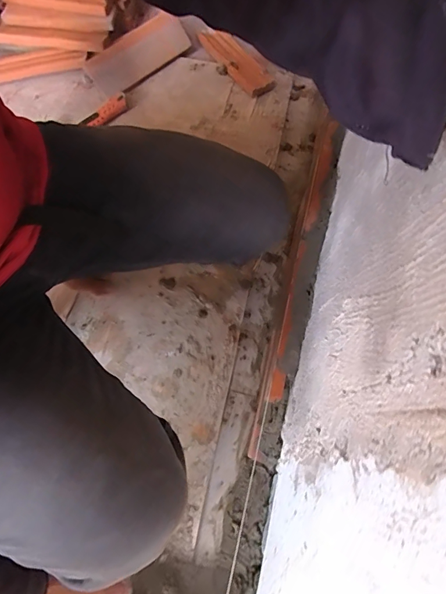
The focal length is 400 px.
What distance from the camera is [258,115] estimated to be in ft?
2.693

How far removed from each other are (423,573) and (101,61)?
0.959m

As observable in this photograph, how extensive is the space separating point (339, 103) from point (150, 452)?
28.3 cm

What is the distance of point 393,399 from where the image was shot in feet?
0.727

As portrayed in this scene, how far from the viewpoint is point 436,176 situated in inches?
8.83

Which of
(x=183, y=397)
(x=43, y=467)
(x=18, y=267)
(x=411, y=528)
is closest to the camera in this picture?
(x=411, y=528)

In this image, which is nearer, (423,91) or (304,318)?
(423,91)

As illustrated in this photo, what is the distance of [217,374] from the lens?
2.148ft

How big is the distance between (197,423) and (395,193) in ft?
1.493

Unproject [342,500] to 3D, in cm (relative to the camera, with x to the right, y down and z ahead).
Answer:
(7.9, 13.5, 27.1)

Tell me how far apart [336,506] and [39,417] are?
22.9cm

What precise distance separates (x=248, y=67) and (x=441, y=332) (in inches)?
32.50

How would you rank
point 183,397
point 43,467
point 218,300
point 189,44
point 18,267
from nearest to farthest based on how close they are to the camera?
point 43,467
point 18,267
point 183,397
point 218,300
point 189,44

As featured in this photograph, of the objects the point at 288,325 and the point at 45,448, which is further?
the point at 288,325

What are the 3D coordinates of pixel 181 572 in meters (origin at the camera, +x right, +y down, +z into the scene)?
(-0.056, 0.374, 0.551)

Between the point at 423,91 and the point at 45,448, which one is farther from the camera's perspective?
the point at 45,448

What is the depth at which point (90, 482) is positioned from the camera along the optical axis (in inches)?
11.69

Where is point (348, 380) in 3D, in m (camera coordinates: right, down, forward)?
(0.095, 0.064, 0.310)

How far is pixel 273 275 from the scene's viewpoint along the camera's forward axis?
2.402ft

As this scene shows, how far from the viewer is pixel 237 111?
0.826 m

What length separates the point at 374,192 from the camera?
0.347m

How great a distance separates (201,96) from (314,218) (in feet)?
1.403

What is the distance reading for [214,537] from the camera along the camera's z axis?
59.3 centimetres
